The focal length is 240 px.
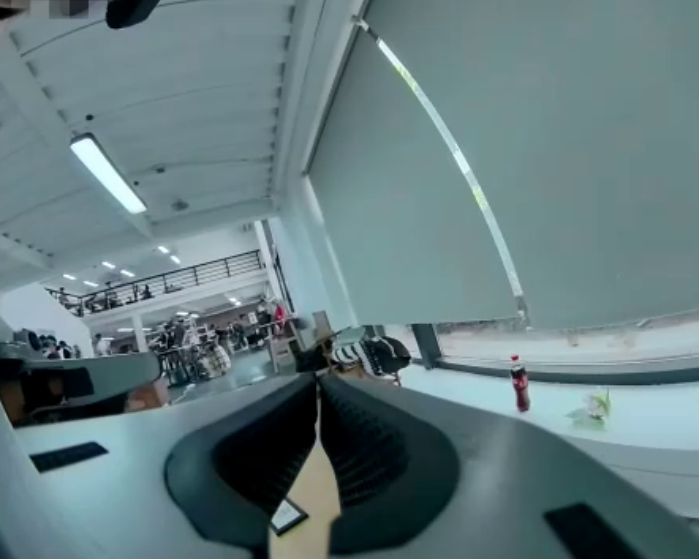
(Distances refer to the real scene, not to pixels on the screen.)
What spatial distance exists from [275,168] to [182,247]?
10.175 feet

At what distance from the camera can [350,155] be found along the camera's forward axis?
5.864 feet

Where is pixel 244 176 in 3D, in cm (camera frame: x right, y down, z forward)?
(-140.9, -140.3, 282.9)

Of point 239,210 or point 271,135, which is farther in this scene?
point 239,210

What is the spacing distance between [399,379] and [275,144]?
270.0 cm

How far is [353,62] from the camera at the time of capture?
51.63 inches

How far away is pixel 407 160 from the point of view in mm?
1273

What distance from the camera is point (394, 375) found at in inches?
61.93

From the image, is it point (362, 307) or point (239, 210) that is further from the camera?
point (239, 210)

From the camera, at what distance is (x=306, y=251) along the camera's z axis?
114.62 inches

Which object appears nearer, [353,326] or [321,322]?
[353,326]

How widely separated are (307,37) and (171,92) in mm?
1196

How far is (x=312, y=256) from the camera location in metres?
2.74

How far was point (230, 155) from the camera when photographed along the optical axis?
7.677 ft

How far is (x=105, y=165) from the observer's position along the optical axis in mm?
1204

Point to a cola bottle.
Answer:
(519, 384)

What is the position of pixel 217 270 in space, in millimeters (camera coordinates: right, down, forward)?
(-2759, -146, 4516)

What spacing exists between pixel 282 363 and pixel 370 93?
3.90 meters
